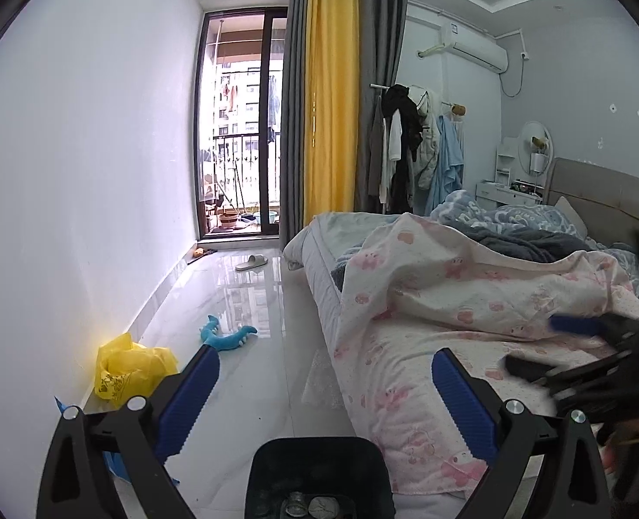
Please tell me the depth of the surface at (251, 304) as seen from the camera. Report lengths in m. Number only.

1.371

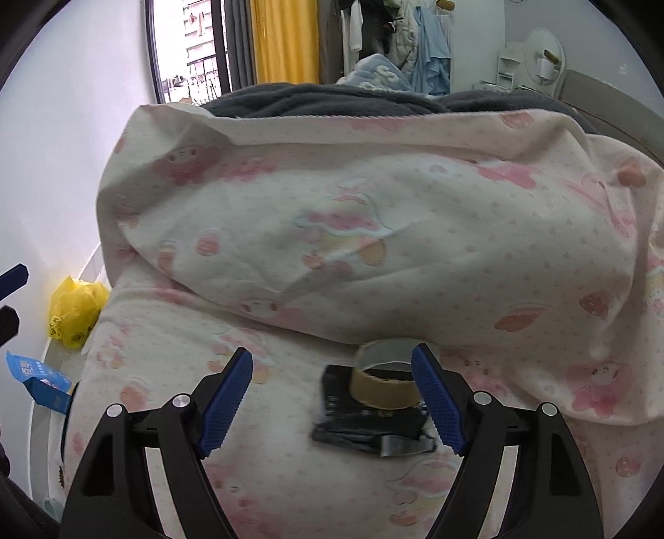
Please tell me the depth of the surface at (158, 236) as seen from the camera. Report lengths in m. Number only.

0.206

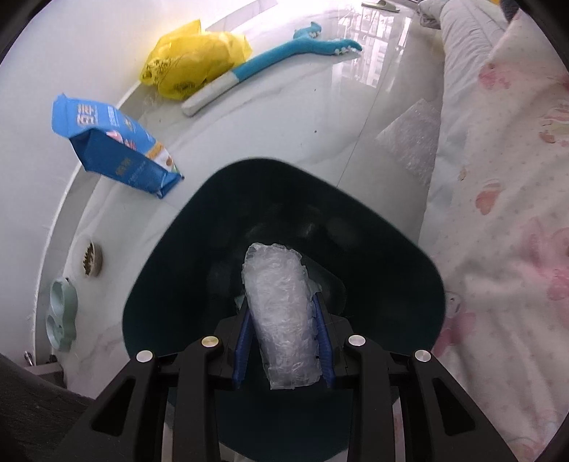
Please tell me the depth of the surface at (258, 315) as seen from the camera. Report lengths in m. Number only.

0.099

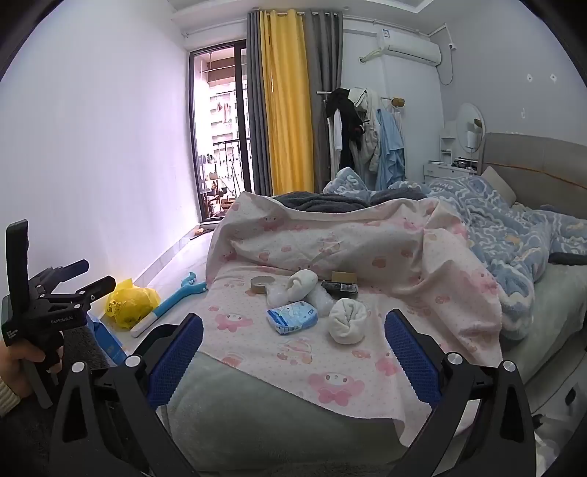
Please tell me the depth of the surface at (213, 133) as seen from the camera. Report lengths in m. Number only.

2.918

